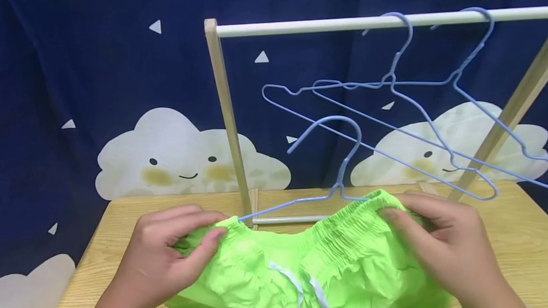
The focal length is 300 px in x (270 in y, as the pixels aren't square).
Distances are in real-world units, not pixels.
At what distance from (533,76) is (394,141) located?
0.250 meters

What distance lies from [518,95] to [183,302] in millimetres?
610

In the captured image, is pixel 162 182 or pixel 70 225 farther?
pixel 162 182

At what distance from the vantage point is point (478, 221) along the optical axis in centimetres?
27.9

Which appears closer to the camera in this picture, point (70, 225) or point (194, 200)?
point (70, 225)

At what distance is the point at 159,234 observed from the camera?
0.273m

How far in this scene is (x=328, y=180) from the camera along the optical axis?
0.689m

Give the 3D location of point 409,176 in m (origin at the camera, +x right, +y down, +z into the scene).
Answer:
(0.313, 0.059, 0.699)

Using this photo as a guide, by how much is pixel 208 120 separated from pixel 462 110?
493 millimetres

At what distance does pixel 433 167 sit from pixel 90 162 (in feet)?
2.433

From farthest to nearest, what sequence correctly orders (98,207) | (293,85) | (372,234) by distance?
1. (98,207)
2. (293,85)
3. (372,234)

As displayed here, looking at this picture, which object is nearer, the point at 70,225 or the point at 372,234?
the point at 372,234

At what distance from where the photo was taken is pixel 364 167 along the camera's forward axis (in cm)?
67.8

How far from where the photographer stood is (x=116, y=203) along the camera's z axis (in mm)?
717

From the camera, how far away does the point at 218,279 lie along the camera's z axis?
31.8 centimetres

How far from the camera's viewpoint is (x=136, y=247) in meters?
0.280

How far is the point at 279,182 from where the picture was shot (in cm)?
71.3

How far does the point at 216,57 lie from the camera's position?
0.360m

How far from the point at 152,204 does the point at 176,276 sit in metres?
0.461

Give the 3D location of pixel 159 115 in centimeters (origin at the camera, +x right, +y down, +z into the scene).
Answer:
(-22.7, -8.5, 58.6)

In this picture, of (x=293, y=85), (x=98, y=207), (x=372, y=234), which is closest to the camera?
(x=372, y=234)

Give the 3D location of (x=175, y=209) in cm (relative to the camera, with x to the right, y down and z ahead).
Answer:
(-10.9, 6.9, 32.5)

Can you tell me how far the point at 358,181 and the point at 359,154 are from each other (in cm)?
8.9
